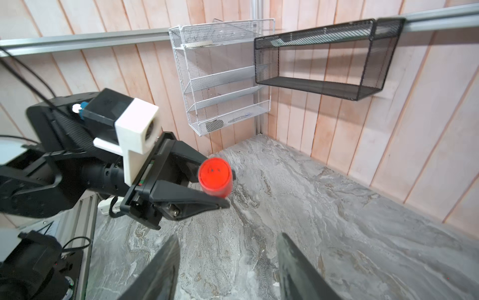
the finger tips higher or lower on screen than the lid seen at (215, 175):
lower
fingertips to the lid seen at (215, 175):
71 millimeters
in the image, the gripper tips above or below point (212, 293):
above
